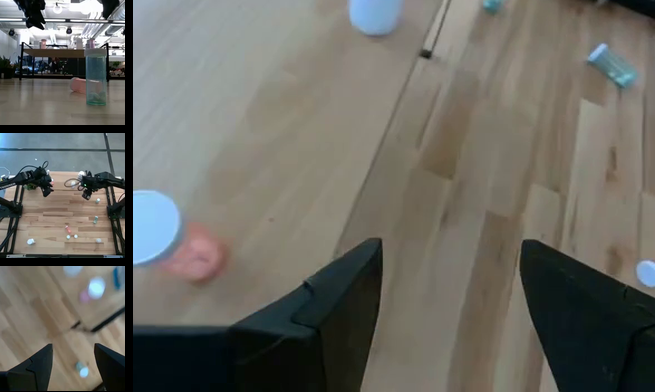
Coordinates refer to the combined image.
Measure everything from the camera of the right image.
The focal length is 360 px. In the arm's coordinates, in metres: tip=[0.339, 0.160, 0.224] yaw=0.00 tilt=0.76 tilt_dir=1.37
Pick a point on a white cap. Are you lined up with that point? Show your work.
White cap: pixel (149, 231)
Spot straight below the gripper: (389, 315)
Gap right in the image ~ -0.101 m
Gap up in the image ~ 0.012 m
Image right, in the arm's axes = (cos(yaw), sin(yaw)) = (cos(0.00), sin(0.00)) = (1.000, 0.000)
Image up, in the arm's axes = (-sin(yaw), cos(yaw)) = (0.000, 1.000)
Move = gap right * image right + gap up * image up = -0.101 * (1.000, 0.000) + 0.012 * (0.000, 1.000) = (-0.101, 0.012) m
New position = tip + move = (0.339, 0.160) + (-0.101, 0.012) = (0.238, 0.172) m
Distance to move = sqrt((-0.101)**2 + 0.012**2) = 0.102 m
Lined up (within 0.02 m)? 0.102 >= 0.02, so no
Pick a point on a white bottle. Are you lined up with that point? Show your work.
White bottle: pixel (375, 8)
Spot straight below the gripper: (389, 315)
Gap right in the image ~ -0.030 m
Gap up in the image ~ 0.175 m
Image right, in the arm's axes = (cos(yaw), sin(yaw)) = (cos(0.00), sin(0.00)) = (1.000, 0.000)
Image up, in the arm's axes = (-sin(yaw), cos(yaw)) = (0.000, 1.000)
Move = gap right * image right + gap up * image up = -0.030 * (1.000, 0.000) + 0.175 * (0.000, 1.000) = (-0.030, 0.175) m
New position = tip + move = (0.339, 0.160) + (-0.030, 0.175) = (0.309, 0.335) m
Distance to move = sqrt((-0.030)**2 + 0.175**2) = 0.178 m
Lined up (within 0.02 m)? 0.178 >= 0.02, so no
